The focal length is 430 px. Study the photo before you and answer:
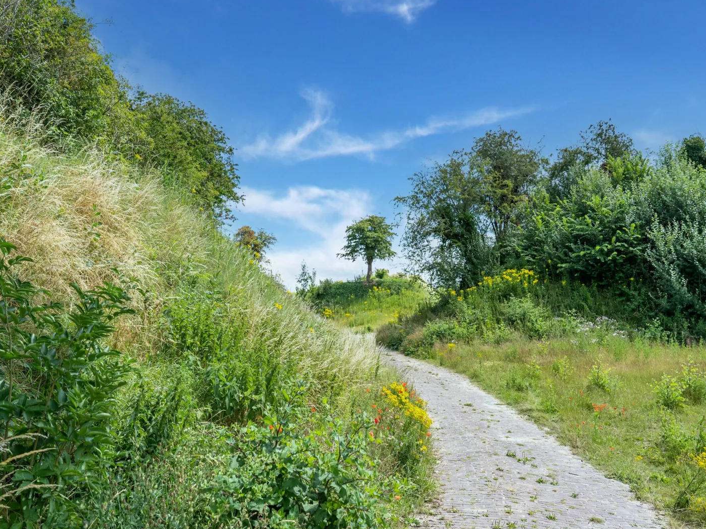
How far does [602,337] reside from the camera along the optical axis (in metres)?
10.9

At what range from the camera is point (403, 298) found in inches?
922

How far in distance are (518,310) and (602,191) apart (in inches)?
276

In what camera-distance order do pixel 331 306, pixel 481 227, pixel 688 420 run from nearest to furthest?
pixel 688 420 → pixel 481 227 → pixel 331 306

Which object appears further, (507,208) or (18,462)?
(507,208)

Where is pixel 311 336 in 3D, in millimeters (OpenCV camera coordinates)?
(-601, 1023, 6146)

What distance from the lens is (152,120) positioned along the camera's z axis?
12841mm

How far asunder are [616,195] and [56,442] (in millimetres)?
17115

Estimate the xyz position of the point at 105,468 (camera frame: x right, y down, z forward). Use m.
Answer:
(-1.56, 1.29, 2.66)

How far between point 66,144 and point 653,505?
9296mm

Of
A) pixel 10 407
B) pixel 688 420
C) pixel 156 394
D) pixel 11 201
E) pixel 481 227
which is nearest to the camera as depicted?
pixel 10 407

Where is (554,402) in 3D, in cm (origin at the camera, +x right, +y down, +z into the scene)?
(332, 228, 727)

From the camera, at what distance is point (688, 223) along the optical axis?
13548 mm

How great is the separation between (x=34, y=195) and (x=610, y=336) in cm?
1210

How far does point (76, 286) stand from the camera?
7.43 ft

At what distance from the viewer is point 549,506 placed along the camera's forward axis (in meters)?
4.03

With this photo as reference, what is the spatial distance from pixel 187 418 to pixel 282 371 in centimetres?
135

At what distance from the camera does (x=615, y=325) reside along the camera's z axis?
12.1 m

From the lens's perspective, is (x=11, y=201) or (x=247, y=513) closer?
(x=247, y=513)

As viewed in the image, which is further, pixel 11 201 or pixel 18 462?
pixel 11 201

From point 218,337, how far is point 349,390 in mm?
1863

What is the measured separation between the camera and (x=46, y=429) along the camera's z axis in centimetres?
212

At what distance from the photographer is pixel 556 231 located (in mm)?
15674
